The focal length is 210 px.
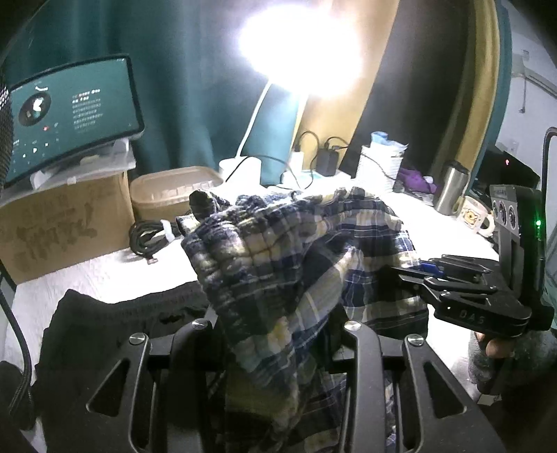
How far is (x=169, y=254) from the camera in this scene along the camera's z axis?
0.259 meters

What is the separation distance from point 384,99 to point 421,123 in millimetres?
281

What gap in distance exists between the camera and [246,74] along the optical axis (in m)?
0.291

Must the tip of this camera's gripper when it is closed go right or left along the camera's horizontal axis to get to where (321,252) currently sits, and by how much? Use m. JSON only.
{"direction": "right", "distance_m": 0.022}

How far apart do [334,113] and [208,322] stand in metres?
0.516

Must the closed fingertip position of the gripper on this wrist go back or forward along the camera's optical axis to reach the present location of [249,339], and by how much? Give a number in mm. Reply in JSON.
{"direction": "back", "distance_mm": 65}

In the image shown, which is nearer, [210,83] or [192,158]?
[210,83]

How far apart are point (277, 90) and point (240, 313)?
0.354 m

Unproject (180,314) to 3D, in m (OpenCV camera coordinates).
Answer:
(-0.090, 0.079, 0.173)

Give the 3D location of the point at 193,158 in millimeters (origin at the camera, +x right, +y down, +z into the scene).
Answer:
(-158, -134, 364)

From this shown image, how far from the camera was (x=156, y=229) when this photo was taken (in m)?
0.265

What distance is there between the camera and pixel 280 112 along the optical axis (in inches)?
13.38

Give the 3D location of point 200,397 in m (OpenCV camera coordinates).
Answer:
(-0.022, 0.048, 0.044)

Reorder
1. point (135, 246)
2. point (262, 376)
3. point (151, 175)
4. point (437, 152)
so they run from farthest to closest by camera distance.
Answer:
point (437, 152) → point (151, 175) → point (135, 246) → point (262, 376)

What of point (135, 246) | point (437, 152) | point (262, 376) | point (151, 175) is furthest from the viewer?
point (437, 152)

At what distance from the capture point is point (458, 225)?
46.3 centimetres

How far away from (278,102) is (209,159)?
168 millimetres

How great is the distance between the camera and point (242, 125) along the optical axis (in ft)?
1.177

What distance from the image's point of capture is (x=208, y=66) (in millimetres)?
272

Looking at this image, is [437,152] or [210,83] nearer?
[210,83]

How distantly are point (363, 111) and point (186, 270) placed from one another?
578mm

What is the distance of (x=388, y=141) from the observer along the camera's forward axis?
1.555ft

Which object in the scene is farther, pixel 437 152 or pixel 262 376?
pixel 437 152

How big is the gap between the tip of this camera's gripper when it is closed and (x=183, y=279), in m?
0.151

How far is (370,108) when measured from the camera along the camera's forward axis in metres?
0.504

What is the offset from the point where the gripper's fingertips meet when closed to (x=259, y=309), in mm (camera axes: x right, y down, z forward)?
(-6, -8, -62)

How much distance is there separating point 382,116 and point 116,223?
0.733 metres
